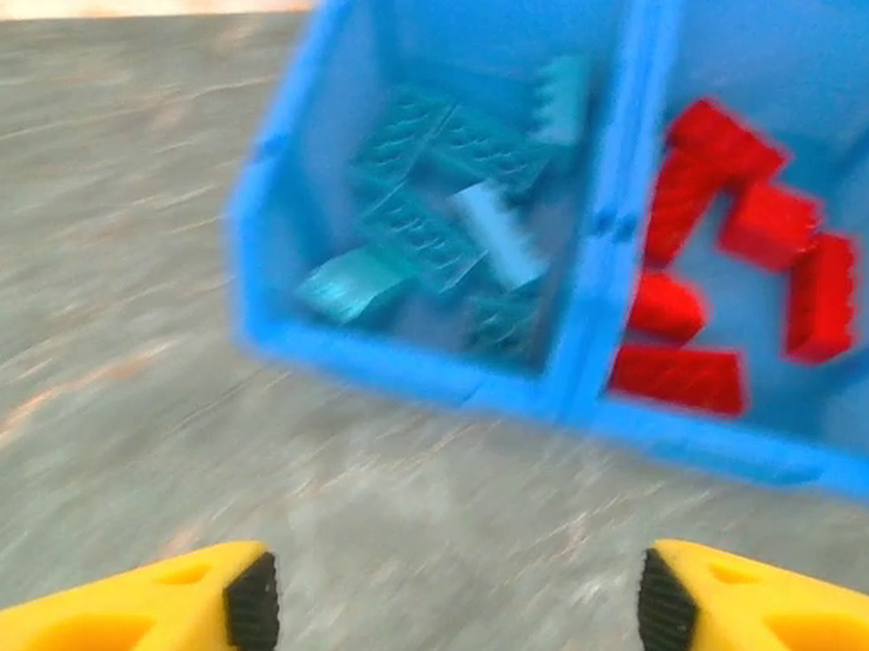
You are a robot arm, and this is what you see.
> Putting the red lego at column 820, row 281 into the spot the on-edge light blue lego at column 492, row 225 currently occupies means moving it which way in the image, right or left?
left
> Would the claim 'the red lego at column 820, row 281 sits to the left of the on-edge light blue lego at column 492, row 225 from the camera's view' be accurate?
no
